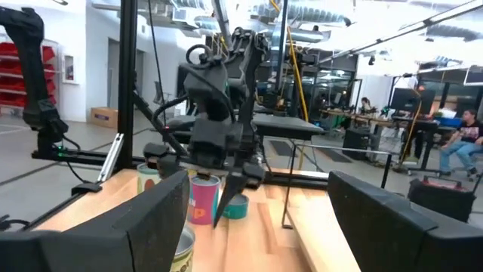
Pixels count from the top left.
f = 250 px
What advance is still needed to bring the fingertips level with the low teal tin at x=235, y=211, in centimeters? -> 34.5
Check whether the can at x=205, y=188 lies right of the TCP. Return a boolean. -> false
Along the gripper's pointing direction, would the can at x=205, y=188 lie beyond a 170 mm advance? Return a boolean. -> true
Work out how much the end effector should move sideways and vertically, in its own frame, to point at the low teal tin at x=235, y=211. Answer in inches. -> 0.8 left and 11.0 down
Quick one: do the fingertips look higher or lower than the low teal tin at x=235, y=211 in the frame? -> higher
